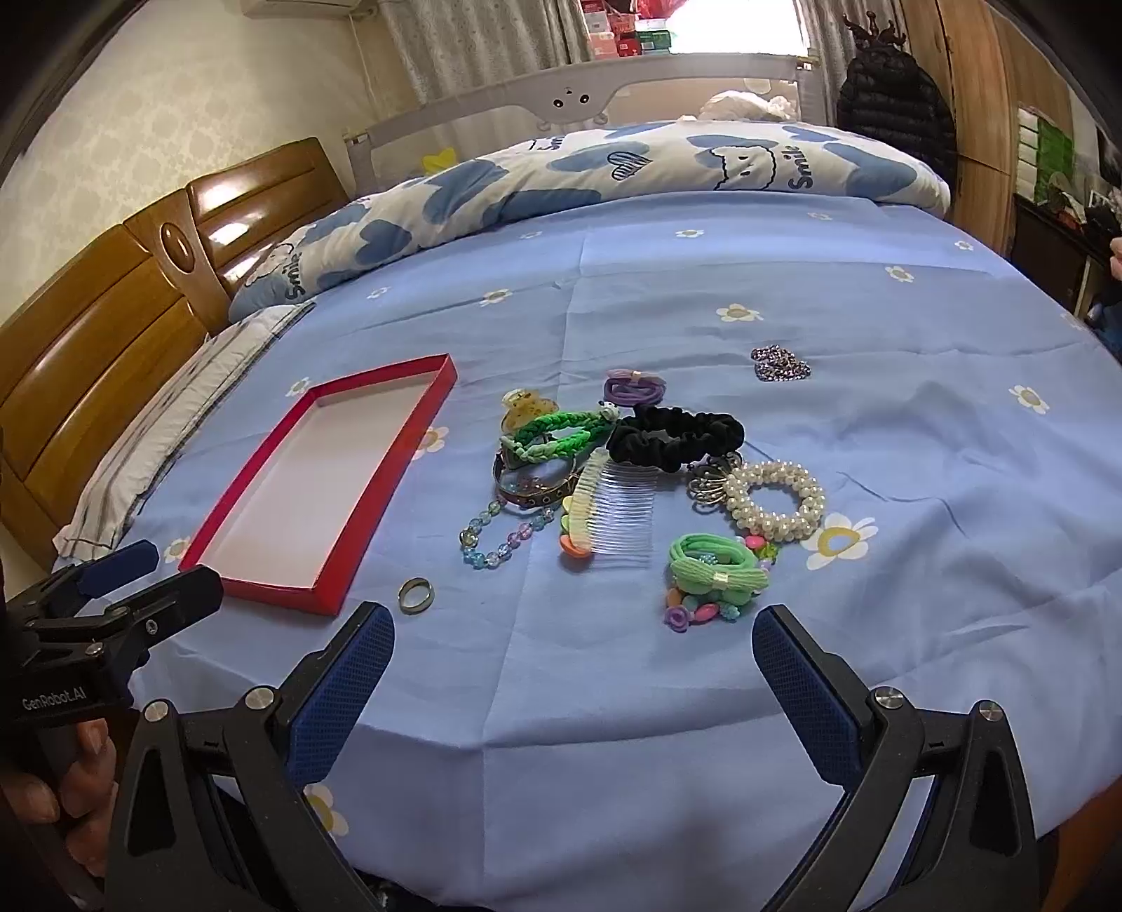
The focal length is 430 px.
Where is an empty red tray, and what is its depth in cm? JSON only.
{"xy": [318, 485], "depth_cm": 35.2}
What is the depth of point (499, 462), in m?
0.302
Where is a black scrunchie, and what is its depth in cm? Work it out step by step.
Pixel: (677, 430)
Endpoints: (612, 431), (738, 449)
Span in pixels = sqrt((738 - 612)**2 + (449 - 431)**2) = 127 px
True span ~ 8.3 cm
Depth = focal length * true span / span in pixels = 430 * 8.3 / 127 = 28.1 cm
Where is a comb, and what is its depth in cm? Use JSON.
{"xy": [618, 520], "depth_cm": 25.7}
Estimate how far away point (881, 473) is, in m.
0.230
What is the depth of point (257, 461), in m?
0.380
